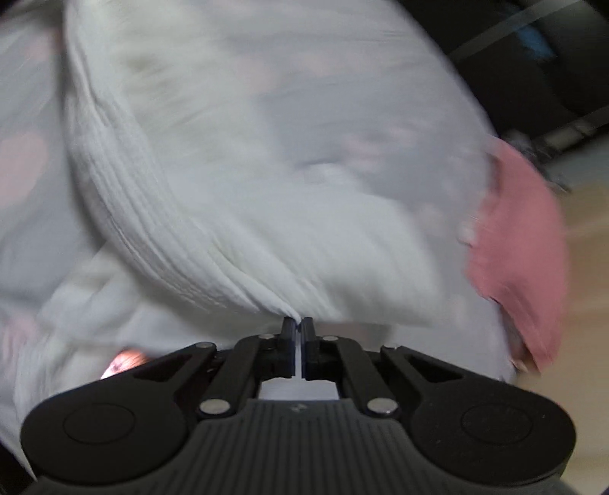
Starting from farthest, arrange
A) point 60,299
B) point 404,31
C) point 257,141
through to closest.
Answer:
point 404,31
point 257,141
point 60,299

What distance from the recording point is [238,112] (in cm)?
27.0

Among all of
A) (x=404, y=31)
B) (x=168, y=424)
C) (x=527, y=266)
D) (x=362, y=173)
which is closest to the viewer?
(x=168, y=424)

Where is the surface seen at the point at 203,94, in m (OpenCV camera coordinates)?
(-0.102, -0.171, 0.249)

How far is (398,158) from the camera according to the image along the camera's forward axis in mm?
427

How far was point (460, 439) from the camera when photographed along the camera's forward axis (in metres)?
0.04

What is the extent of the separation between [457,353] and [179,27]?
2.064ft

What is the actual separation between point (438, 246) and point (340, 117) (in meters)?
0.26

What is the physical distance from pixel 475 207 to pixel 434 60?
0.72 m

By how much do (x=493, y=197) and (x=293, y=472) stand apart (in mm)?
794

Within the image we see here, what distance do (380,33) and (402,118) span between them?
0.38 m

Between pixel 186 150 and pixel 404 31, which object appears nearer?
pixel 186 150

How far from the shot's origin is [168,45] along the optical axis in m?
0.23

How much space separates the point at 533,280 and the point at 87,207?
2.519 ft

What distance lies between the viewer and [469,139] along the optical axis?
29.32 inches

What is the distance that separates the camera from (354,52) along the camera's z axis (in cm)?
45.9

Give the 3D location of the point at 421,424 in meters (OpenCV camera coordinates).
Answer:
(0.025, 0.035, 0.049)

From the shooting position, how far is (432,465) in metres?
0.04

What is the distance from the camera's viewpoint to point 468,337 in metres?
0.43

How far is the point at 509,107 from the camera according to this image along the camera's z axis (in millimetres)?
1481

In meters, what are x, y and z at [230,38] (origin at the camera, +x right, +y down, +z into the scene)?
(-0.094, -0.291, 0.286)

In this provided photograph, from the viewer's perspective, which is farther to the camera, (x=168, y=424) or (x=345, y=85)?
(x=345, y=85)

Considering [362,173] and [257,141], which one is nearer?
[257,141]
